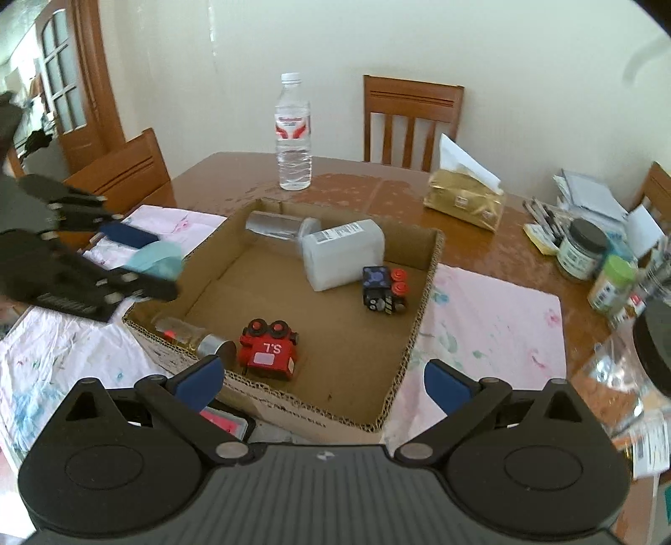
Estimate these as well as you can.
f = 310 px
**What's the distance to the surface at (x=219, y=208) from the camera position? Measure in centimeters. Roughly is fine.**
Estimated at 53 centimeters.

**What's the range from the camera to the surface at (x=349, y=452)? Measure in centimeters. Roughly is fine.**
Estimated at 6 centimeters.

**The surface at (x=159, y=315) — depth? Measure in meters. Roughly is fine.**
I'd estimate 0.29 meters.

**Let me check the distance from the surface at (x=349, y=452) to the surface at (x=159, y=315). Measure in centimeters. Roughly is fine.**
~30 centimeters

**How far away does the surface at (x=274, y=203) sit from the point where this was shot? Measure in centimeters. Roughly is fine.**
Maybe 40 centimeters.

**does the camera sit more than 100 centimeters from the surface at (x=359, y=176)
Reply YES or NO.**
NO

